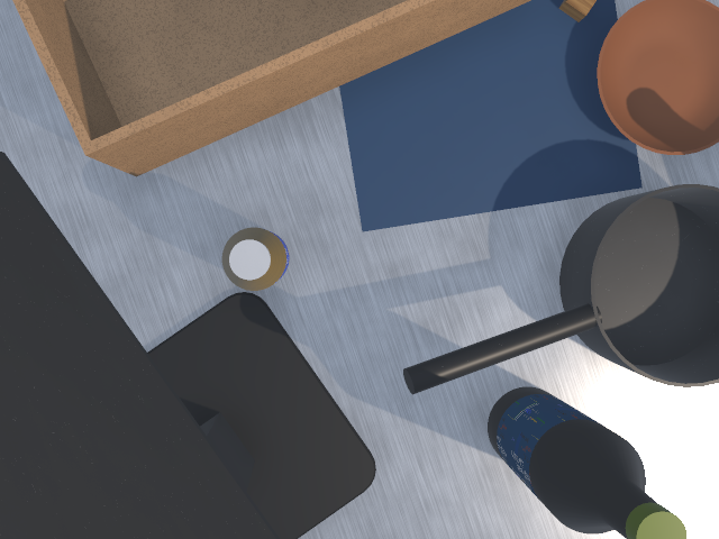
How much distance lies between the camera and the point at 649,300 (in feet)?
2.559

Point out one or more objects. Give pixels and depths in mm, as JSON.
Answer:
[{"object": "pot", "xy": [633, 294], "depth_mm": 779}, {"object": "bottle", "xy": [255, 258], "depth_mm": 611}, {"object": "bowl", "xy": [663, 75], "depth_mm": 775}]

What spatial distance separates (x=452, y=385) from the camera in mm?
775

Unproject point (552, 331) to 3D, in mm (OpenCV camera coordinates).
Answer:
(158, 51, 675)

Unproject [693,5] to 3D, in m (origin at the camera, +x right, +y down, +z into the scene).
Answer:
(0.305, -0.241, 0.753)

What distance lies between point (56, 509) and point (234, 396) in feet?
1.391

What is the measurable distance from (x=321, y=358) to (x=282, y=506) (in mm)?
140

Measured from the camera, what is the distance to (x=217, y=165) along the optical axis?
2.487ft

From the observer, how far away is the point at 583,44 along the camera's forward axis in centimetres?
77.4

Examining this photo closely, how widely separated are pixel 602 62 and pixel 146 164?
0.418m

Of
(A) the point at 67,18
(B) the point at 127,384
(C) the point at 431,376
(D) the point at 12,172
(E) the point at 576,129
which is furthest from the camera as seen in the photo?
(E) the point at 576,129

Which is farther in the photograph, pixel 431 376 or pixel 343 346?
pixel 343 346

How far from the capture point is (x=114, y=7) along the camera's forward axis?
74.6 cm

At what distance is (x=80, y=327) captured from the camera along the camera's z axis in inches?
19.85

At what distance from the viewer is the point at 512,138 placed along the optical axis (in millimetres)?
773

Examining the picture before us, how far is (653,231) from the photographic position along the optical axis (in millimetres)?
779

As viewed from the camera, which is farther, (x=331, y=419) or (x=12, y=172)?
(x=331, y=419)

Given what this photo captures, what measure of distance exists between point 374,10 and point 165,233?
0.920ft
